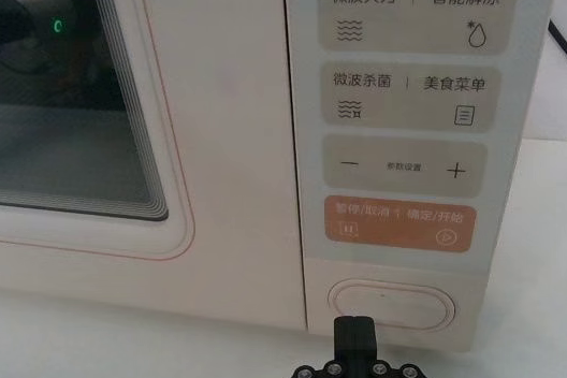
spatial distance the orange key @ column 397, row 223 to the button @ column 392, row 306:
1.9 inches
the orange key measured length:
2.3 inches
